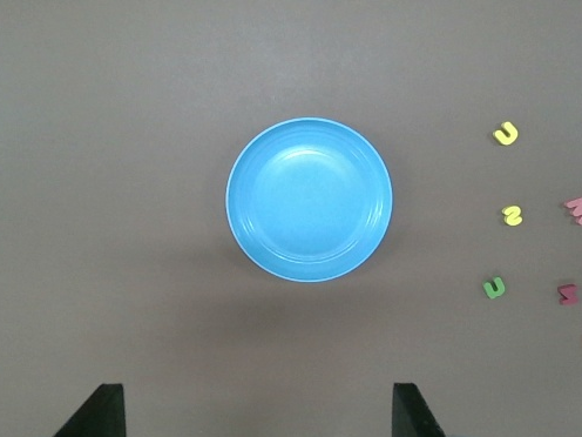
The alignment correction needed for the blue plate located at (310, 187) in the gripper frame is 0.04 meters right and 0.07 meters up.
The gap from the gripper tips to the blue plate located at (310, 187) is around 0.41 meters.
